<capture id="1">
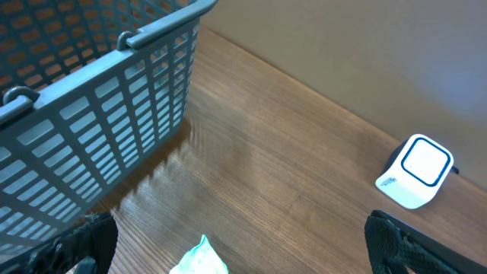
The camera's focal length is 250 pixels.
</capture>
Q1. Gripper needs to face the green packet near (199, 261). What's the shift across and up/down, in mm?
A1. Left by 63 mm and down by 244 mm

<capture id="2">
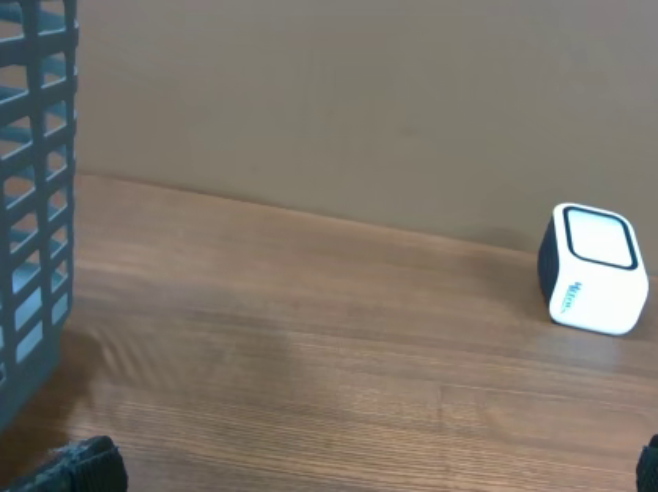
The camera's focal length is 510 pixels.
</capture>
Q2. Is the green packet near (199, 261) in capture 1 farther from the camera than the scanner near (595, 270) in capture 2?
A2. No

